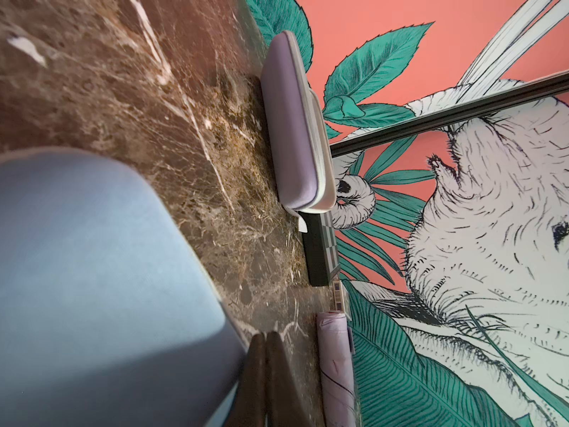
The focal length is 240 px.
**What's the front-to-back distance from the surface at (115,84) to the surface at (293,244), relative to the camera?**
217 millimetres

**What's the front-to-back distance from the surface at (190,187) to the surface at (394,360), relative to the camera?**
507 millimetres

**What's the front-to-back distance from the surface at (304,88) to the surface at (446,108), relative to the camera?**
460 millimetres

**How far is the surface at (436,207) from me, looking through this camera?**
682 millimetres

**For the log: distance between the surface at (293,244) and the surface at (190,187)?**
198 millimetres

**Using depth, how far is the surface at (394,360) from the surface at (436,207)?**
386 millimetres

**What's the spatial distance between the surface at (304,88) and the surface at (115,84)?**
180 millimetres

